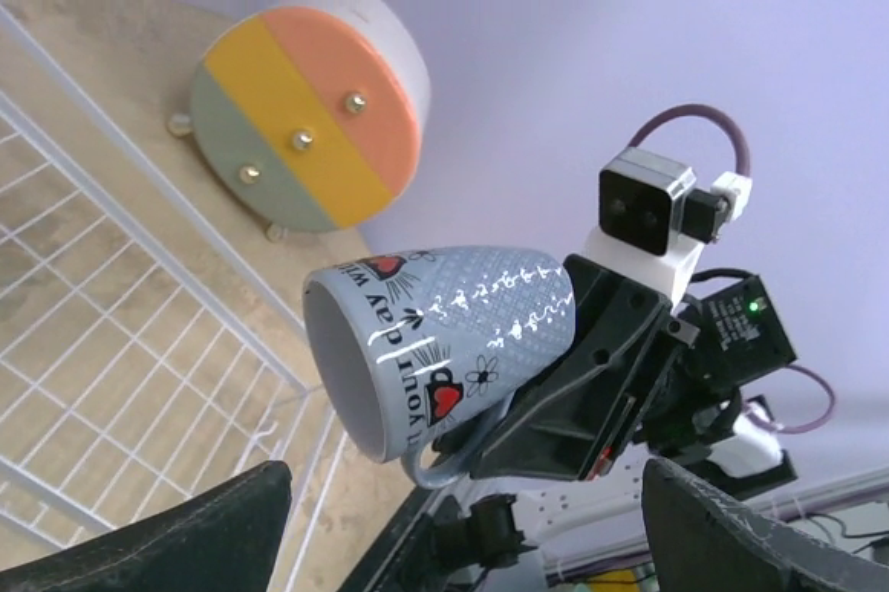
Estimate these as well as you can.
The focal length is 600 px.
which is deeper the dish rack or the grey-blue cup
(a) the grey-blue cup (b) the dish rack
b
For a two-finger grasp, how wide is the grey-blue cup?
(a) 9.7 centimeters (b) 5.7 centimeters
a
